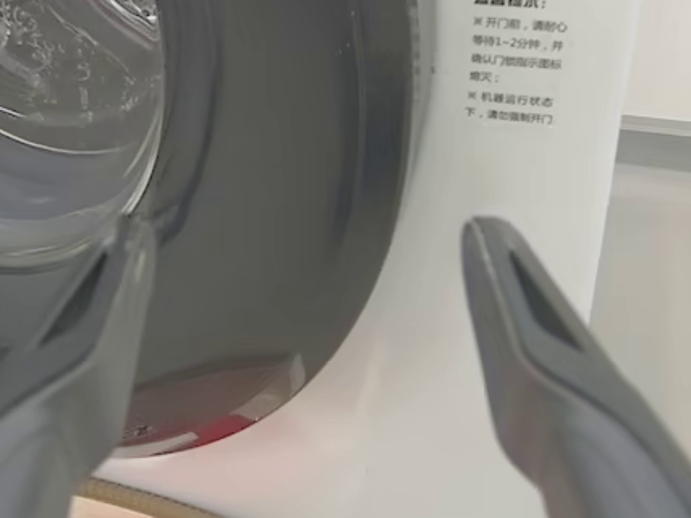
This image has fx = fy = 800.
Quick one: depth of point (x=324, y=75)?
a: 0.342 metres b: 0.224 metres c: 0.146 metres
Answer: b
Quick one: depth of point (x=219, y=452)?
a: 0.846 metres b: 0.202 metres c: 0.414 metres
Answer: c
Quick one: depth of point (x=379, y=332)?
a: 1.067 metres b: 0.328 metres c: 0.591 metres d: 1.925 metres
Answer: b
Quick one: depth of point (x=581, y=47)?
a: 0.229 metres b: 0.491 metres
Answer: a
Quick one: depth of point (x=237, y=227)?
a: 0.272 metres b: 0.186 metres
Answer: a
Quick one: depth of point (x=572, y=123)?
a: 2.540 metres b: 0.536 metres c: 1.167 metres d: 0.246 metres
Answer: d
